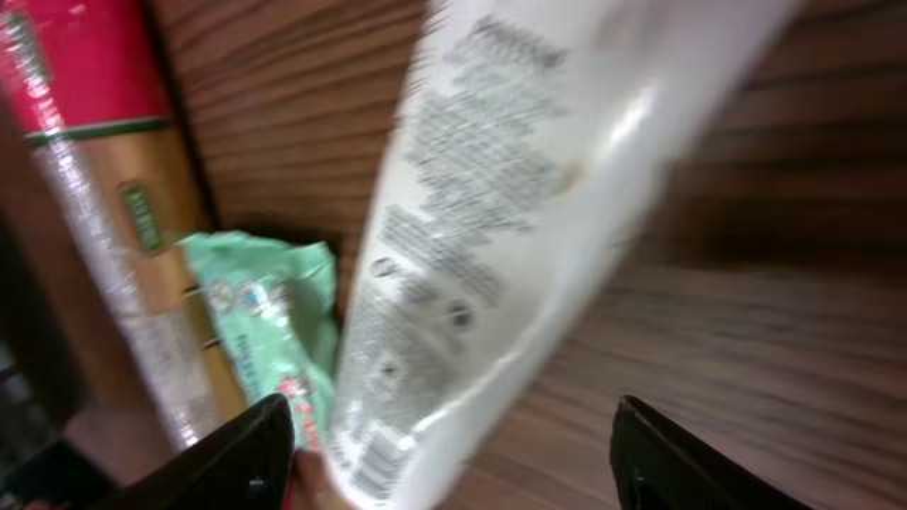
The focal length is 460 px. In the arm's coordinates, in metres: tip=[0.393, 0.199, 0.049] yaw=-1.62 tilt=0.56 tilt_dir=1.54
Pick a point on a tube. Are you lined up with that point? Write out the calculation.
Tube: pixel (597, 63)
Going straight down, the gripper lands at: (550, 301)
Gap right in the picture ≈ 0.010 m
Gap up in the picture ≈ 0.068 m
Picture right, in the arm's axes = (cos(yaw), sin(yaw)) = (cos(-1.62), sin(-1.62)) = (-0.049, -0.999)
Picture up, in the arm's axes = (-sin(yaw), cos(yaw)) = (0.999, -0.049)
Move = gap right * picture right + gap up * picture up = 0.010 * (-0.049, -0.999) + 0.068 * (0.999, -0.049) = (0.067, -0.013) m
New position = tip + move = (0.393, 0.199) + (0.067, -0.013) = (0.460, 0.186) m
Length of the move = sqrt(0.067^2 + (-0.013)^2) = 0.068 m
Lined up (within 0.02 m)? 0.068 >= 0.02, so no
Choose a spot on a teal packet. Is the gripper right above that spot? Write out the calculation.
Teal packet: pixel (265, 278)
Going straight down, the gripper lands at: (550, 301)
Gap right in the picture ≈ -0.105 m
Gap up in the picture ≈ -0.012 m, ignoring height (the point only appears above the landing spot because of the viewpoint)
Picture right, in the arm's axes = (cos(yaw), sin(yaw)) = (cos(-1.62), sin(-1.62)) = (-0.049, -0.999)
Picture up, in the arm's axes = (-sin(yaw), cos(yaw)) = (0.999, -0.049)
Move = gap right * picture right + gap up * picture up = -0.105 * (-0.049, -0.999) + (-0.012) * (0.999, -0.049) = (-0.007, 0.105) m
New position = tip + move = (0.393, 0.199) + (-0.007, 0.105) = (0.386, 0.304) m
Length of the move = sqrt((-0.007)^2 + 0.105^2) = 0.105 m
Lined up (within 0.02 m)? 0.105 >= 0.02, so no
